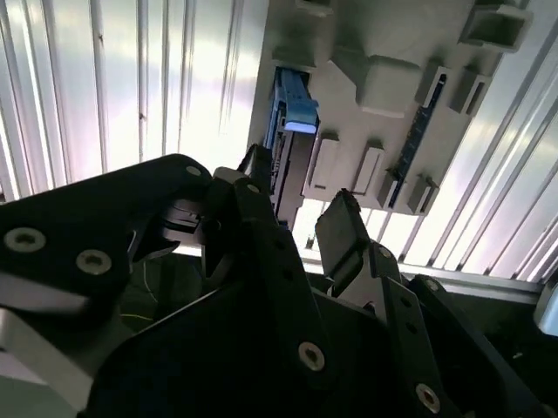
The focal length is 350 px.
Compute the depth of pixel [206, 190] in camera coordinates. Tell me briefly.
Roughly 10.4 centimeters.
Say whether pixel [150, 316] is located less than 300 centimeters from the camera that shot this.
Yes.
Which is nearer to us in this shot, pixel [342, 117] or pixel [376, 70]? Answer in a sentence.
Pixel [376, 70] is in front.
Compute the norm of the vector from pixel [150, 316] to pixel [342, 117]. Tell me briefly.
Around 158.4 centimeters, point to point.
